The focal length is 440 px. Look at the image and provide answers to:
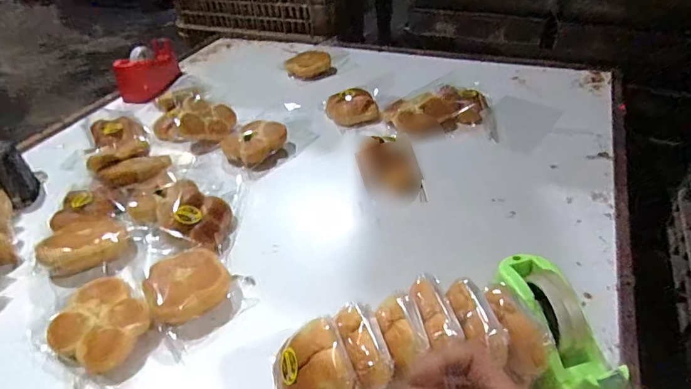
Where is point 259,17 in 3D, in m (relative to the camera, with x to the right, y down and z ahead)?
(-0.307, -0.629, 1.574)

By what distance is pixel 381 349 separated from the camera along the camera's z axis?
47.2 cm

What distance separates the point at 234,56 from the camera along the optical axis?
4.654 feet

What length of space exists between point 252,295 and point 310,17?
1.135 metres

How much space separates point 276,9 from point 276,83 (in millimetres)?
451

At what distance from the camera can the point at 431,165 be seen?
0.860 m

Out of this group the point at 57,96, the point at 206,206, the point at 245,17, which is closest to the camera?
the point at 206,206

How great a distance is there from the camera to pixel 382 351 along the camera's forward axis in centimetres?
47.1

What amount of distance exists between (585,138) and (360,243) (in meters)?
0.577

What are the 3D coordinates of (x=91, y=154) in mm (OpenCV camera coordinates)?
(-512, -80, 890)

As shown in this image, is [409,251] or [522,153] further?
[522,153]

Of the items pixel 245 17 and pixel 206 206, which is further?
pixel 245 17

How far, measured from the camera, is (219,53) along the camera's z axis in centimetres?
147.1

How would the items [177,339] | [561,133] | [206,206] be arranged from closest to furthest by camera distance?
1. [177,339]
2. [206,206]
3. [561,133]

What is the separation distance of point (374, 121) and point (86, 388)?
75.2 cm

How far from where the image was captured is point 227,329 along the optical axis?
0.619 meters

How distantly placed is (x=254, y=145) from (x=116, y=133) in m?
0.348

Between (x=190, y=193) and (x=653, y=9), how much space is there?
3.929 feet

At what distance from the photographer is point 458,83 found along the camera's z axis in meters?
1.148

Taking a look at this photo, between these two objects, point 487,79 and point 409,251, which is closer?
point 409,251

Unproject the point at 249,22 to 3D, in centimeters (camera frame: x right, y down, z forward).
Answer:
(-34.6, -62.1, 159.9)

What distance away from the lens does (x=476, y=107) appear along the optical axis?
1005 millimetres

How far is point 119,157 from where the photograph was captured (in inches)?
35.51
